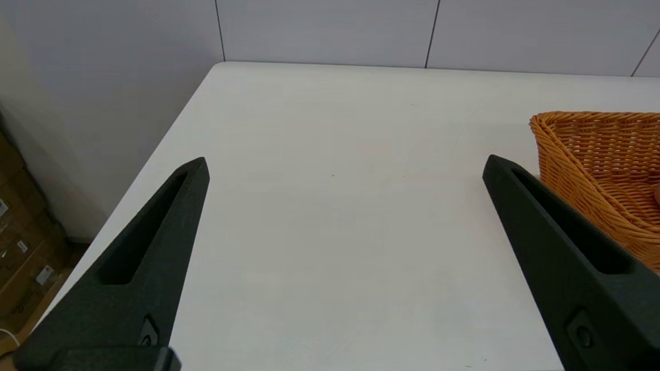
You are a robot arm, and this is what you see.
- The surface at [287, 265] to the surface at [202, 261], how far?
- 8.1 cm
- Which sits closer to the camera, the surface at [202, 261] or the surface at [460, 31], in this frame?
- The surface at [202, 261].
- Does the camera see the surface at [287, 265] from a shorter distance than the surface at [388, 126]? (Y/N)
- Y.
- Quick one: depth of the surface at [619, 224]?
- Roughly 28.5 cm from the viewpoint.
